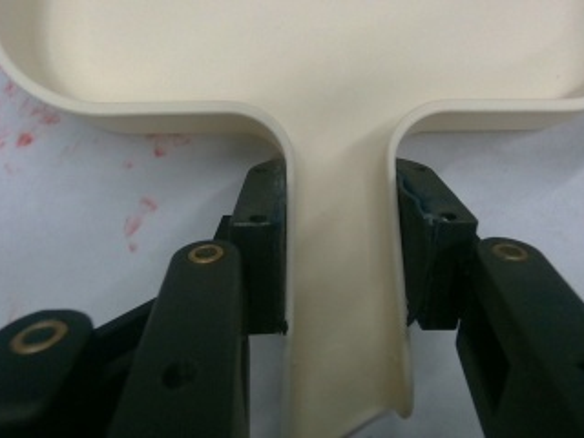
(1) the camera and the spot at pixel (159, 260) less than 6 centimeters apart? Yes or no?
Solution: no
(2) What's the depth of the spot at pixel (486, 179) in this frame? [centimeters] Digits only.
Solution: 10.9
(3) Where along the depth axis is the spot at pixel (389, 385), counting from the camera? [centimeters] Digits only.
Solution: 9.6
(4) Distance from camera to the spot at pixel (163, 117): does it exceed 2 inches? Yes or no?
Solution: yes
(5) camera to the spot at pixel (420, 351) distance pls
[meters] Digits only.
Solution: 0.096
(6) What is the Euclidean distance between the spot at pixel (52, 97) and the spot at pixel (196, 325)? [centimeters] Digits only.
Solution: 6.8
